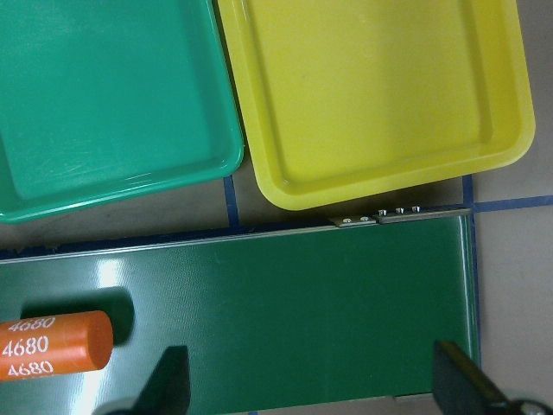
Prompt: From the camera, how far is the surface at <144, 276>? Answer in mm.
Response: 336 mm.

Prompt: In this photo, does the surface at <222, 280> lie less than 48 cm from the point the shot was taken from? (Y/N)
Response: Y.

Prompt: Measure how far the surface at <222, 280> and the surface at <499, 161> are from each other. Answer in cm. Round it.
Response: 27 cm.

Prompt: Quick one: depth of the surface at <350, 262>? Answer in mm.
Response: 336 mm.

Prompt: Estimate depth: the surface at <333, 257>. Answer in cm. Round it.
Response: 34 cm.

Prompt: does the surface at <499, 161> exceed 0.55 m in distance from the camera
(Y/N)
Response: N.

